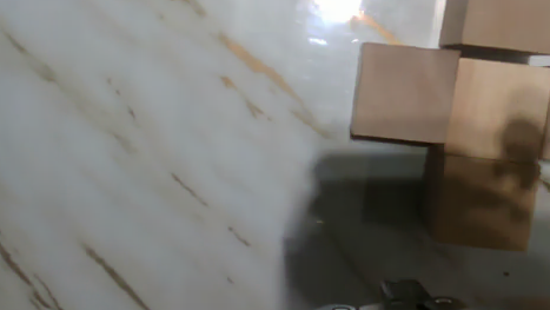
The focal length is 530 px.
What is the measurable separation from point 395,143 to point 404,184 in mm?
33

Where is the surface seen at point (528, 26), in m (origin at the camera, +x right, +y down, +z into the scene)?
(0.150, -0.076, 0.311)

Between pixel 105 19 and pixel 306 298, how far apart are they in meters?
0.26

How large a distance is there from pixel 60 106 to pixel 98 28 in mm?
66

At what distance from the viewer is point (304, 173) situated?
40.3 centimetres

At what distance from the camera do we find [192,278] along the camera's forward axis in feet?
1.40

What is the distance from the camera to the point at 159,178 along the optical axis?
1.364 feet

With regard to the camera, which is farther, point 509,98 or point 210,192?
point 210,192

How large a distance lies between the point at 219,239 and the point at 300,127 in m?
0.11

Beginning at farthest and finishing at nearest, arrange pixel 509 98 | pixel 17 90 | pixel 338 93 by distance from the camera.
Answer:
pixel 17 90 → pixel 338 93 → pixel 509 98

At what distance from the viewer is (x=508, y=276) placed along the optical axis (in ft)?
1.31

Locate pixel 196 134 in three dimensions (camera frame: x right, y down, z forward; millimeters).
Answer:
(-59, -15, 407)

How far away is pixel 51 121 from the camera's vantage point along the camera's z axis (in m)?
0.42

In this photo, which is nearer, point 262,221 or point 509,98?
point 509,98

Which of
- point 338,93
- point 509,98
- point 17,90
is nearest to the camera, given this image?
point 509,98

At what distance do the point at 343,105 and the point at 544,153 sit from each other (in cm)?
14.0

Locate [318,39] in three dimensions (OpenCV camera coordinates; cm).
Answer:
(3.1, -8.3, 38.5)

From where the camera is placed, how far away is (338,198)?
0.40 metres

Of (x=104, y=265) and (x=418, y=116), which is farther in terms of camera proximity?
(x=104, y=265)

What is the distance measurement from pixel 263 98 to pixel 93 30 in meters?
0.13

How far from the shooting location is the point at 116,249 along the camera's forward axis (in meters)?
0.43

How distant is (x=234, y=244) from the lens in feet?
1.38

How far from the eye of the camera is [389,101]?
12.92 inches
